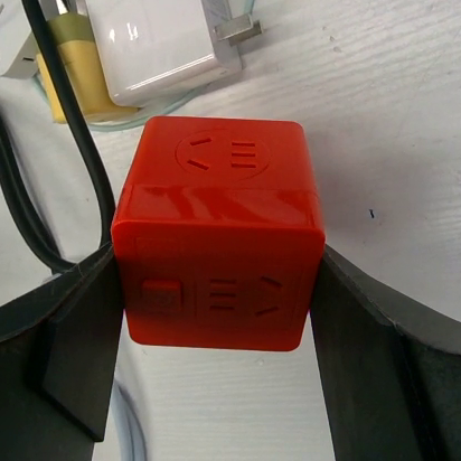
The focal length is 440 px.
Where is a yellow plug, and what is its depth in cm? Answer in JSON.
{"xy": [72, 30], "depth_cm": 18.8}
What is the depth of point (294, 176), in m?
0.129
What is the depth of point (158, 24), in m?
0.181
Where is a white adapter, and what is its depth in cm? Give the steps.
Pixel: (157, 13)
Endpoints: (96, 40), (228, 4)
Apparent span = sqrt((228 - 96)^2 + (40 - 4)^2) = 137 px
Physical span ≈ 6.0 cm
Distance from the camera = focal length * physical span / apparent span = 440 * 6.0 / 137 = 19.3 cm
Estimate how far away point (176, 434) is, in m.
0.257
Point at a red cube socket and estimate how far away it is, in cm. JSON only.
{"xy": [218, 234], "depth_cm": 11.6}
